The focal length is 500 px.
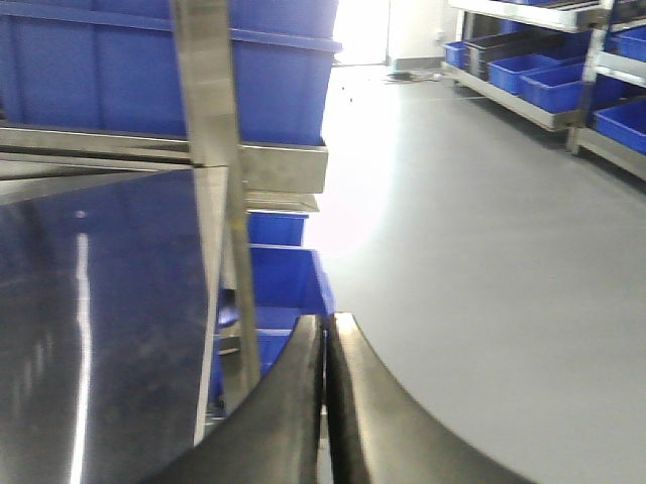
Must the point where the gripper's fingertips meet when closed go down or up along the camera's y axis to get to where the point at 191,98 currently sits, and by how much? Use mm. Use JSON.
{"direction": "up", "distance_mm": 191}

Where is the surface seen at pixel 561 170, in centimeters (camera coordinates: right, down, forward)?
(127.9, -29.5, 270.8)

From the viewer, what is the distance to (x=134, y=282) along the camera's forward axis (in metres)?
0.42

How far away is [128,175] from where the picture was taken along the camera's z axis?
64.7cm

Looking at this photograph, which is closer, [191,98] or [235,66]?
[191,98]

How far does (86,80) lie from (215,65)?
0.691 feet

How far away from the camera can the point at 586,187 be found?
2514 millimetres

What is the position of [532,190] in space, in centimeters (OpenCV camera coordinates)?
(104.1, -17.8, 250.8)

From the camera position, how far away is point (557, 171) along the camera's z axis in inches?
106.14

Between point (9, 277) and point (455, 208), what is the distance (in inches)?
83.32

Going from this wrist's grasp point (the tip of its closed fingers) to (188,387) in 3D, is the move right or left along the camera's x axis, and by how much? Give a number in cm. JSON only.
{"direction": "left", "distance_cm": 8.5}

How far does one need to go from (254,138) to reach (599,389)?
1.16 m

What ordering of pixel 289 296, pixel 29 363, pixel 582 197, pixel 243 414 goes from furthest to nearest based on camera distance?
pixel 582 197
pixel 289 296
pixel 29 363
pixel 243 414

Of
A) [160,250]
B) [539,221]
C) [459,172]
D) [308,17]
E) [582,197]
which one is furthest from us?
[459,172]

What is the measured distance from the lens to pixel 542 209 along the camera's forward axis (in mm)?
2313

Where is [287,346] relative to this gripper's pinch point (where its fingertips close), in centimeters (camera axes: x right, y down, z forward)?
(-0.7, -0.6, -2.1)

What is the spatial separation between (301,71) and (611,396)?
1.18 m

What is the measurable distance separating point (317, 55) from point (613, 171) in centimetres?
248.1

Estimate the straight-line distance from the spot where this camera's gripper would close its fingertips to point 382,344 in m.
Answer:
1.45

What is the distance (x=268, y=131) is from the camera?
0.77 meters

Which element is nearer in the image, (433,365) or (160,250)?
(160,250)

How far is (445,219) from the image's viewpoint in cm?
224.4

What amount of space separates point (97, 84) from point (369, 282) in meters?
1.27

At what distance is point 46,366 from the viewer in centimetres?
33.1

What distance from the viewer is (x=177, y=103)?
0.72 metres

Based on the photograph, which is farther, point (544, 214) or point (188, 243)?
point (544, 214)

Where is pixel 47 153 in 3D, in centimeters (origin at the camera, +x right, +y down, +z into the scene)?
(-37.4, -9.8, 68.4)
